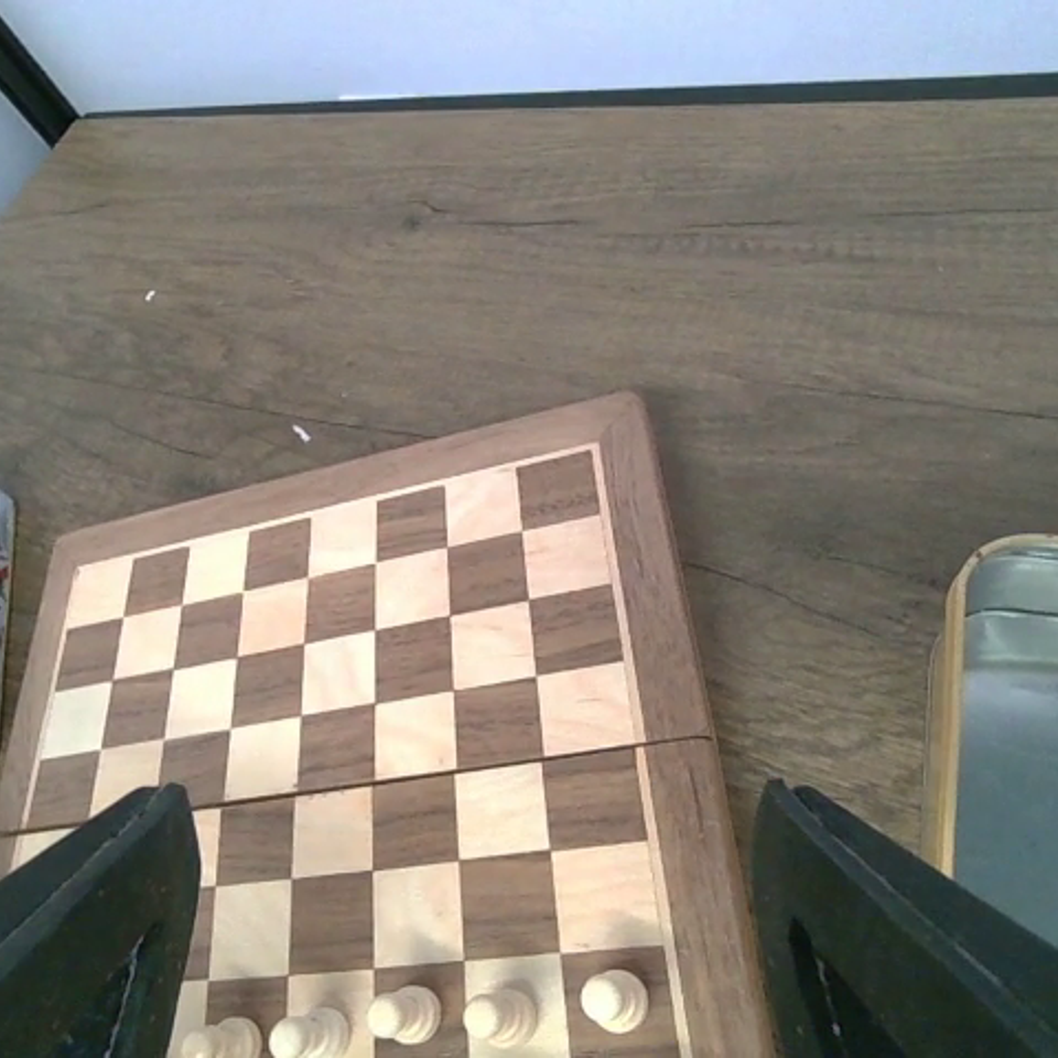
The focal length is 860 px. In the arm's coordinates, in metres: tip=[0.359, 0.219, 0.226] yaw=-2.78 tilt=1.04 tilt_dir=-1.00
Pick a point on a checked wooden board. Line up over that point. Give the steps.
Checked wooden board: pixel (406, 666)
Where the gripper would land: (684, 982)
Offset right in the image ≈ -0.088 m
Offset up in the image ≈ 0.106 m
Image right, in the arm's axes = (cos(yaw), sin(yaw)) = (cos(-2.78), sin(-2.78)) = (-0.935, -0.354)
Image up, in the arm's axes = (-sin(yaw), cos(yaw)) = (0.354, -0.935)
Move = offset right * image right + offset up * image up = -0.088 * (-0.935, -0.354) + 0.106 * (0.354, -0.935) = (0.120, -0.068) m
Goal = tip + move = (0.359, 0.219) + (0.120, -0.068) = (0.479, 0.151) m
Length of the move = sqrt(0.120^2 + (-0.068)^2) = 0.138 m
Lined up to begin with (within 0.02 m)? 0.138 >= 0.02, so no
